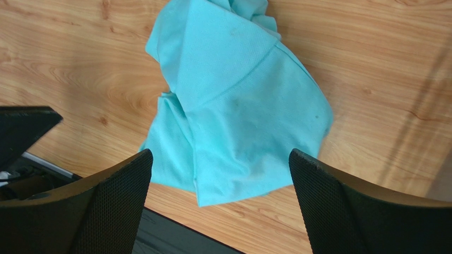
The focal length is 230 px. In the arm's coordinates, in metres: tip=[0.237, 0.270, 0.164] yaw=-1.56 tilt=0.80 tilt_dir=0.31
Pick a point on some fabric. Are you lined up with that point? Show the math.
Fabric: pixel (244, 109)
Going straight down, the gripper lands at: (249, 131)
Error right in the image ≈ -0.005 m
Error up in the image ≈ 0.022 m
Image right, in the arm's axes = (cos(yaw), sin(yaw)) = (cos(-1.56), sin(-1.56)) = (0.011, -1.000)
Image up, in the arm's axes = (-sin(yaw), cos(yaw)) = (1.000, 0.011)
Move = error right × image right + error up × image up = -0.005 × (0.011, -1.000) + 0.022 × (1.000, 0.011) = (0.022, 0.005) m
Goal = tip + move = (0.237, 0.270) + (0.022, 0.005) = (0.259, 0.275) m
Distance to move = √(0.022² + 0.005²) = 0.023 m
Lined up (within 0.02 m)? 0.023 ≥ 0.02, so no
